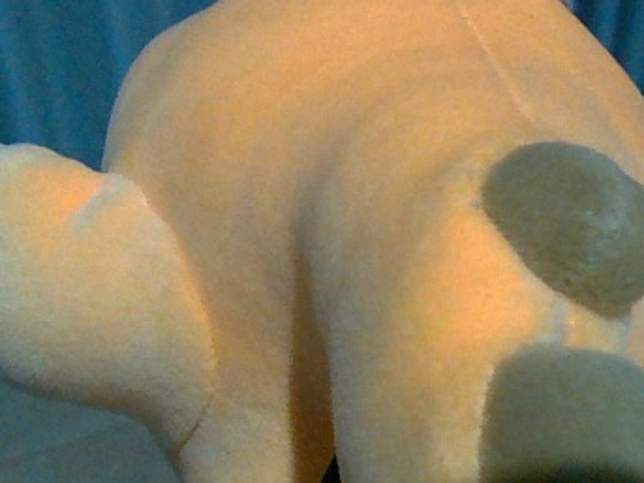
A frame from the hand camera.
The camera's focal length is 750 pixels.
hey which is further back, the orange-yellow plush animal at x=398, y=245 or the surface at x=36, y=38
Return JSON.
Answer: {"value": "surface at x=36, y=38"}
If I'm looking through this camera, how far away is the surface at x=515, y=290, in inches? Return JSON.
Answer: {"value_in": 2.4}
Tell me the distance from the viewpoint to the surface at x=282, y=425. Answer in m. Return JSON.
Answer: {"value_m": 0.107}
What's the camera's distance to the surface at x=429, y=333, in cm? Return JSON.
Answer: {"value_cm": 6.1}
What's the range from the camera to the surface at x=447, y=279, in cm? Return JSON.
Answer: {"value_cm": 6.2}
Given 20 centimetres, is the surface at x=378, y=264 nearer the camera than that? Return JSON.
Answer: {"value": true}
